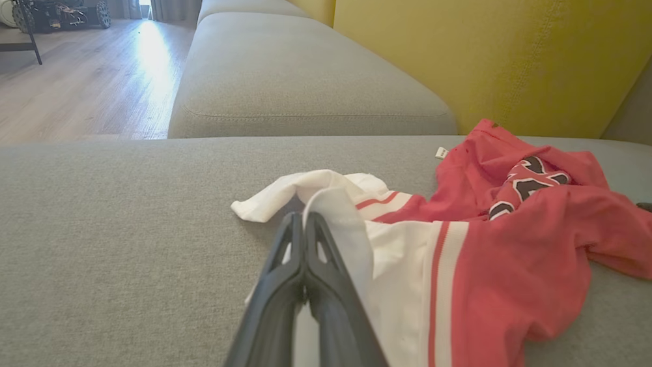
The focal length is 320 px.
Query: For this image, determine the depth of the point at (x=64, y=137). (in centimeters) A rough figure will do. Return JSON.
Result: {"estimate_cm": 101}
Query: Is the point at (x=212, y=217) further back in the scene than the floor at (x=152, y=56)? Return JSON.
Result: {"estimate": false}
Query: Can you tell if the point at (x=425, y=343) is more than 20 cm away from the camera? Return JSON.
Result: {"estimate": false}
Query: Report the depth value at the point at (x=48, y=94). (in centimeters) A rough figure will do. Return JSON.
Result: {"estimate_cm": 130}
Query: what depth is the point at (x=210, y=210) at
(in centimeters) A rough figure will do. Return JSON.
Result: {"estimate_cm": 24}
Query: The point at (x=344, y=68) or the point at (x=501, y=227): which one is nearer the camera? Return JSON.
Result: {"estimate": "point at (x=501, y=227)"}
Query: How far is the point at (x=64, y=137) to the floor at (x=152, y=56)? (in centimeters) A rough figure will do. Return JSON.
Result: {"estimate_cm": 116}
